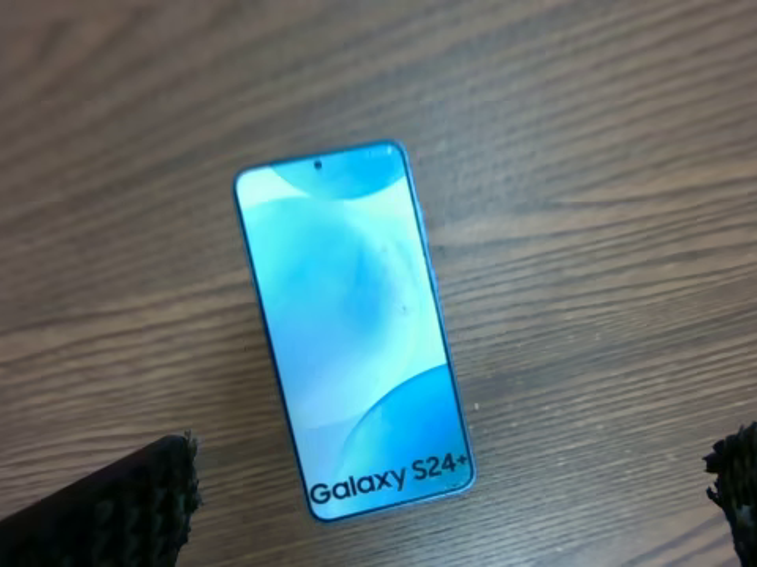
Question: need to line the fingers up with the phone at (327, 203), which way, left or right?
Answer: left

